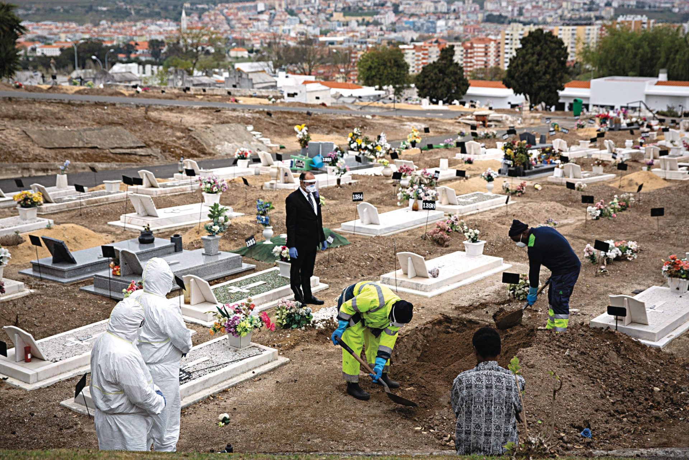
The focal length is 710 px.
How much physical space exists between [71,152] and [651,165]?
2185 centimetres

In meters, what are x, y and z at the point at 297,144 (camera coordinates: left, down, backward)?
(2.31, -4.21, -34.84)

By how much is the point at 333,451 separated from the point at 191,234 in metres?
10.1

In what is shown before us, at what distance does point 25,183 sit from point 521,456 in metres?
22.7

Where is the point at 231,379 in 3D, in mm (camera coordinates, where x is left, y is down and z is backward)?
(1356, 1790, -8445)

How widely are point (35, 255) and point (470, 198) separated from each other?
1147cm

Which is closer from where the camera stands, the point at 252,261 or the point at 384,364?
the point at 384,364

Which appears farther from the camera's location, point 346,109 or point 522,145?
point 346,109

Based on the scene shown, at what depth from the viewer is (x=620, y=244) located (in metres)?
13.6

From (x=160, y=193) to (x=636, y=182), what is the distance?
14.9 metres

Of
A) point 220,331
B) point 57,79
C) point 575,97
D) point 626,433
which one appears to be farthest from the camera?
point 57,79

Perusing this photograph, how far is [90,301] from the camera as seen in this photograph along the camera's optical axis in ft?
38.1

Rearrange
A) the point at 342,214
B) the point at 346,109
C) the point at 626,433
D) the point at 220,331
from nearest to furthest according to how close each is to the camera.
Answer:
the point at 626,433
the point at 220,331
the point at 342,214
the point at 346,109

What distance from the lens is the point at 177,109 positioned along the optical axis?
36750mm

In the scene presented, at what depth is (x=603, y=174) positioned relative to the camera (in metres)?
24.9

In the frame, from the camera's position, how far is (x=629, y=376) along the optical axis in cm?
816

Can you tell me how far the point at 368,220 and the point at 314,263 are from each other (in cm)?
365

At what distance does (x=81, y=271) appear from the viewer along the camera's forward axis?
13.0 meters

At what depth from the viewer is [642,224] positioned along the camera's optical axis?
1708cm

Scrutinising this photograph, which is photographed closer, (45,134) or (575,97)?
(45,134)

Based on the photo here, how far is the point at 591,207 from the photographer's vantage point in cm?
1714

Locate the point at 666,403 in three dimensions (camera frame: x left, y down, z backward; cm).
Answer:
(-352, 190, -770)

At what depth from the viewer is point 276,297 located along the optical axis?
11656 millimetres
